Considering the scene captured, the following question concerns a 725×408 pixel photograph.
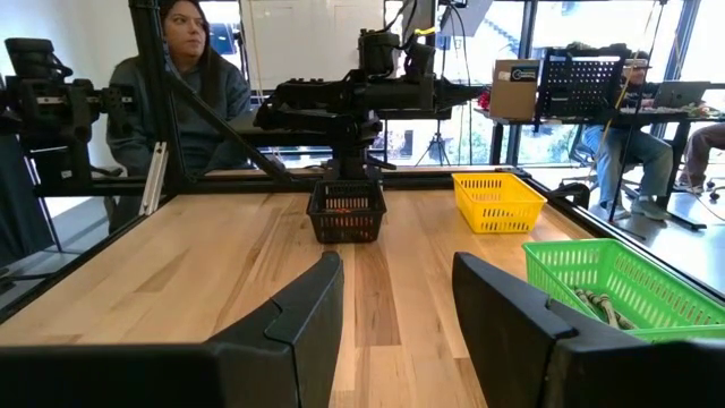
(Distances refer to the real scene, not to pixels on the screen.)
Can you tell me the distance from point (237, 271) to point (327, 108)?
371mm

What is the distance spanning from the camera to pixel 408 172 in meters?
0.819

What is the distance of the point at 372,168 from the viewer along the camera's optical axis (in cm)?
79.1

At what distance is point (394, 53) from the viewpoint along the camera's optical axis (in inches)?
25.97

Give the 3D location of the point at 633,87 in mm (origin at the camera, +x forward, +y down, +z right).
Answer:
(2243, -716, 1629)

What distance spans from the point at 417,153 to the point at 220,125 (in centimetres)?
305.8

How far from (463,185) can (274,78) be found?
8.077 ft

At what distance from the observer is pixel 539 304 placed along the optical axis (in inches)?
2.84

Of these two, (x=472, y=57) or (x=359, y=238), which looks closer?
(x=359, y=238)

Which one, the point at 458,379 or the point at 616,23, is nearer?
the point at 458,379

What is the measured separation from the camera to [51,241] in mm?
2356

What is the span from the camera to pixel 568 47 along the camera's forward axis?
6.928 ft

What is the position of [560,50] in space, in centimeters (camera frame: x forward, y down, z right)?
(211.1, -88.9, 110.3)

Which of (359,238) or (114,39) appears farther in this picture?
(114,39)

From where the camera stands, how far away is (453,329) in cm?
36.1

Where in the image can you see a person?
(181, 68)

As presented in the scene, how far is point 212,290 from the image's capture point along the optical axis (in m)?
0.427

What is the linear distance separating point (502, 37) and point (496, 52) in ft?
0.460

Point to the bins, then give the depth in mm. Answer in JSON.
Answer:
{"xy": [348, 220], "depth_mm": 516}
